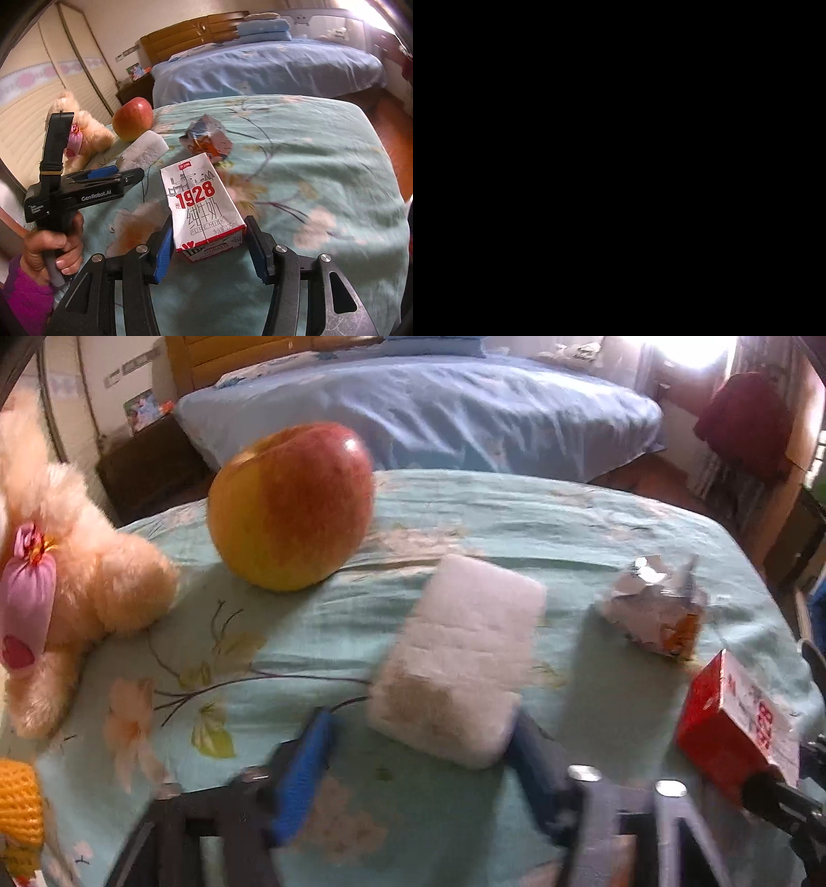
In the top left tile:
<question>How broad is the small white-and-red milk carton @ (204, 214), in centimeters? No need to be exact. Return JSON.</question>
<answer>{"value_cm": 4}</answer>
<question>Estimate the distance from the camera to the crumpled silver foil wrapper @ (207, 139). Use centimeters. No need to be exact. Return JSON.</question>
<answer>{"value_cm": 16}</answer>
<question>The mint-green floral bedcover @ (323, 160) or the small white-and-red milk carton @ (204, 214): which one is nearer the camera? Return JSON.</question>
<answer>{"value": "small white-and-red milk carton"}</answer>
